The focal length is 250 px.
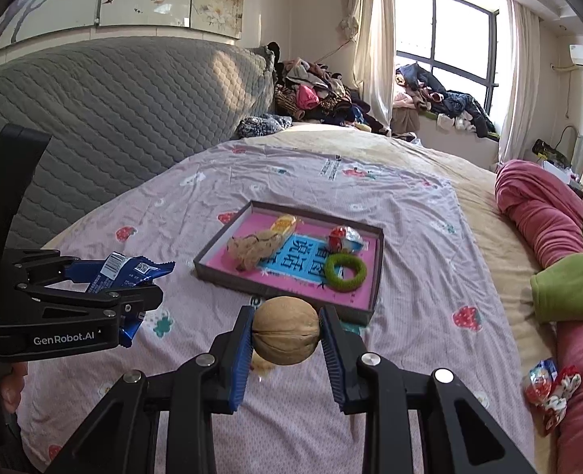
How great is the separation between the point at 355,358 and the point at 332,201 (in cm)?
57.0

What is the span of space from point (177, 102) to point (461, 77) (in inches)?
135.43

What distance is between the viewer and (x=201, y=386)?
0.06 meters

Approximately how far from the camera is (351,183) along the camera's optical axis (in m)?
0.71

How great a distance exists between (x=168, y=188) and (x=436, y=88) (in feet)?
10.03

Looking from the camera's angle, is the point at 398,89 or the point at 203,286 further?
the point at 398,89

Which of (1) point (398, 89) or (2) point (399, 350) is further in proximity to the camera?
(1) point (398, 89)

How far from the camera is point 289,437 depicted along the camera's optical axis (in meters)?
0.20

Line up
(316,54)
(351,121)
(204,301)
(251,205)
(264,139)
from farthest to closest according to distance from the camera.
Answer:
1. (316,54)
2. (351,121)
3. (264,139)
4. (251,205)
5. (204,301)

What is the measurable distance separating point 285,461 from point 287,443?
0.02 m

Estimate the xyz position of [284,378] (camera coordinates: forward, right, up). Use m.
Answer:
(0.262, -0.008, -0.169)

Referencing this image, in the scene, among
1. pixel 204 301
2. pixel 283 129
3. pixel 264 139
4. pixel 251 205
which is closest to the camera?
pixel 204 301

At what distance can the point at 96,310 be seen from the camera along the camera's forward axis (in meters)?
0.09

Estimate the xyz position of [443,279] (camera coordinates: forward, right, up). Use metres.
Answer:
(0.414, 0.297, -0.079)

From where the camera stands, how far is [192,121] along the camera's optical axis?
37.82 inches

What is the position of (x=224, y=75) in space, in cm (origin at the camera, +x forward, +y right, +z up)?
(111.0, -36.0, 88.7)

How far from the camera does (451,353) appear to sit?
280mm

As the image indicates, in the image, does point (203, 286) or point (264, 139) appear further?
point (264, 139)

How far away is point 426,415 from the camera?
0.169 ft

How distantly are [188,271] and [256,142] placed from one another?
89.1 centimetres

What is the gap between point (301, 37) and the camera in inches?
82.03

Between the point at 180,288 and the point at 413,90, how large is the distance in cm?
293.3

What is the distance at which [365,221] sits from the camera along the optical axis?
1.801ft
